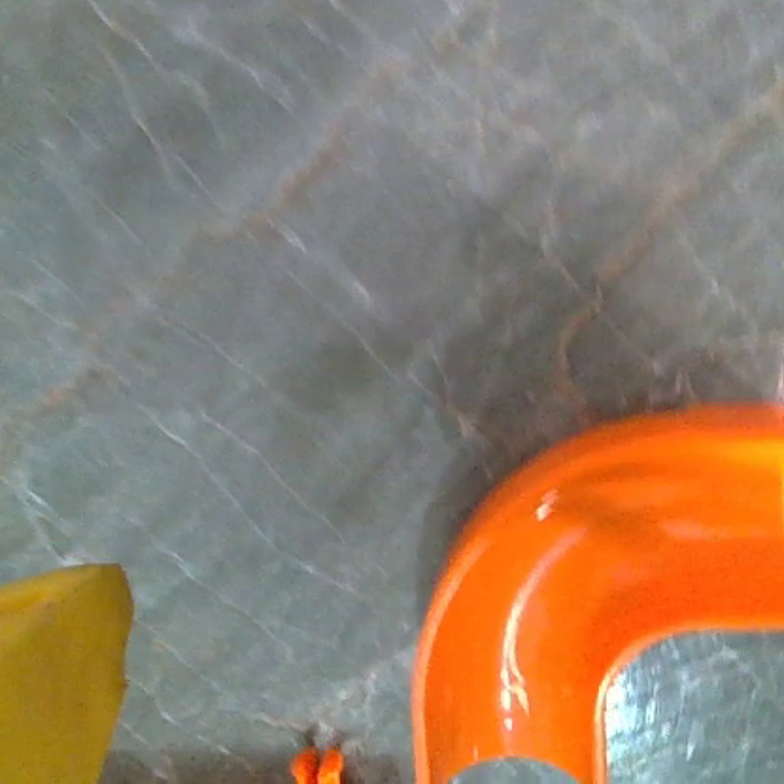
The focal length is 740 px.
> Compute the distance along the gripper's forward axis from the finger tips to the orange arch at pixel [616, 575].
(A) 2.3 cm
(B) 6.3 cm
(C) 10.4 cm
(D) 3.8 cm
(A) 2.3 cm
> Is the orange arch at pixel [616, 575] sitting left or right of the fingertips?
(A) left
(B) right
(B) right
